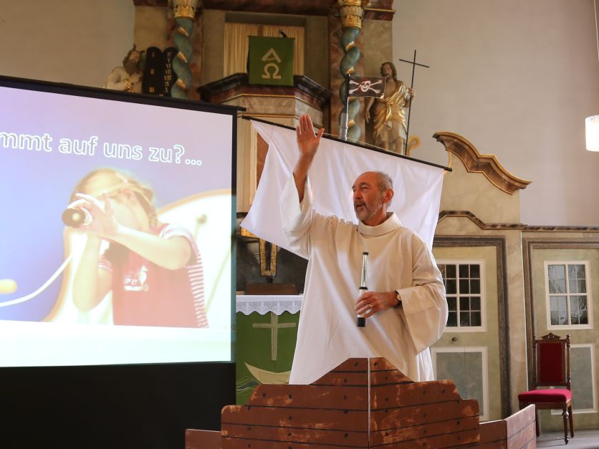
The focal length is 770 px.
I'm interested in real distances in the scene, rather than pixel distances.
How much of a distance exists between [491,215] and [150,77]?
14.0 ft

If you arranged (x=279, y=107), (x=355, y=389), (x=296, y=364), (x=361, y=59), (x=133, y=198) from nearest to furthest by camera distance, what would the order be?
(x=355, y=389) → (x=296, y=364) → (x=133, y=198) → (x=279, y=107) → (x=361, y=59)

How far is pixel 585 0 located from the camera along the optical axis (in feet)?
37.0

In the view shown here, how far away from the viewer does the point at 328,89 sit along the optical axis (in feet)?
31.4

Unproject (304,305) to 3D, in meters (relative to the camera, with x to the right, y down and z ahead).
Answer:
(0.03, 0.40, 3.91)

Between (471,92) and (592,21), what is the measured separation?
7.83 ft

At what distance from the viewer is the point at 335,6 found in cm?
951

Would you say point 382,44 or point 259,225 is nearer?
point 259,225

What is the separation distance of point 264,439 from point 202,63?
6957 mm

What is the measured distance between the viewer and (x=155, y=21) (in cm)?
959

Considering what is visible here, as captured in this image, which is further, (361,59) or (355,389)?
(361,59)

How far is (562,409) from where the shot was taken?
7503 millimetres

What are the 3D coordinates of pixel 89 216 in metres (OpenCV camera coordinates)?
(-1.17, -0.05, 4.47)

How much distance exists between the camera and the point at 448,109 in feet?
34.6

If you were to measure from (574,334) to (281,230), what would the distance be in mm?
5908

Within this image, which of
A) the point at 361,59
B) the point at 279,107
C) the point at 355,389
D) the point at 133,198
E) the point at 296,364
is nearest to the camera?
the point at 355,389

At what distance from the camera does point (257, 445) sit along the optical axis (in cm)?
332

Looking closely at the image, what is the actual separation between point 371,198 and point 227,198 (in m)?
1.33

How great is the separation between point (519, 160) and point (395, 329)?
24.8 ft

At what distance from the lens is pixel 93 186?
451cm

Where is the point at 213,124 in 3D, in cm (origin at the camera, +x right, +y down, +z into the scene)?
(-53, -63, 488)

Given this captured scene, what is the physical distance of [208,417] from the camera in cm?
456

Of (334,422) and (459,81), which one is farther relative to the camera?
(459,81)
